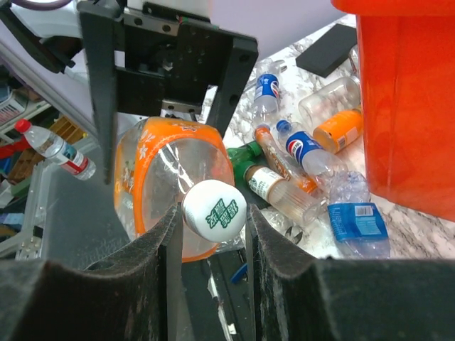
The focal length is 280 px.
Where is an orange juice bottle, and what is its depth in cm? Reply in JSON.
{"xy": [173, 161], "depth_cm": 16.5}
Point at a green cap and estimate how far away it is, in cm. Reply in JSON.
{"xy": [253, 145], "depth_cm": 59.2}
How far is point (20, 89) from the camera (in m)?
2.24
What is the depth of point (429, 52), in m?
0.22
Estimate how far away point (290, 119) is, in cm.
65.9
